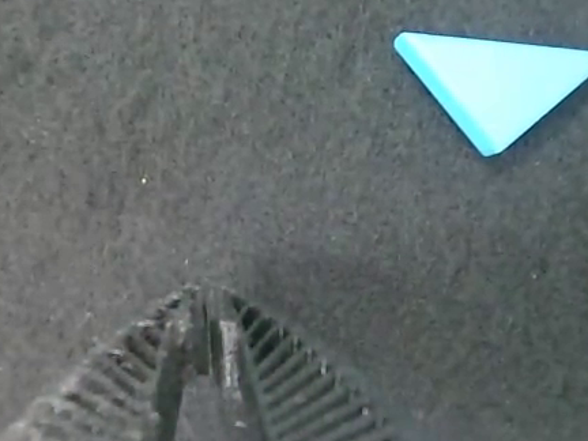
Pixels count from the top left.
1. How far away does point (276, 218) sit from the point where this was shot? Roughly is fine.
About 14 centimetres
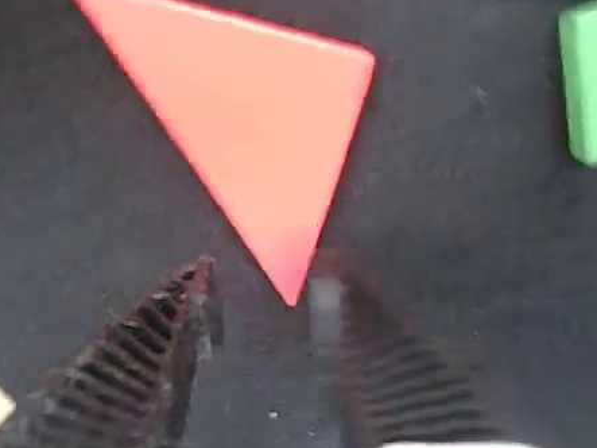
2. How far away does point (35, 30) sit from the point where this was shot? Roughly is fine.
About 14 centimetres
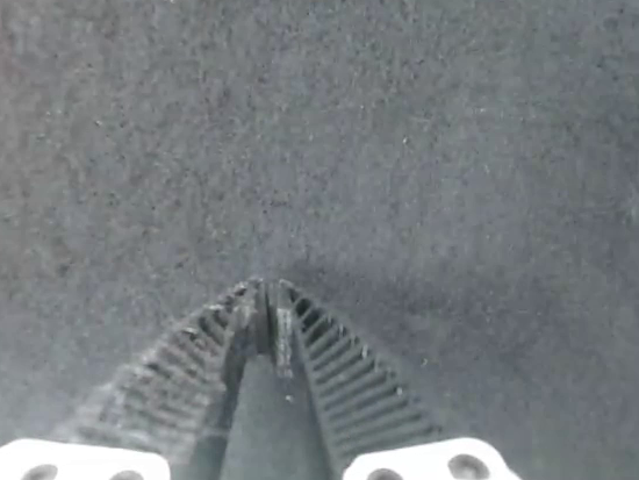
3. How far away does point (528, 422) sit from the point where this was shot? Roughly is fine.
About 14 centimetres
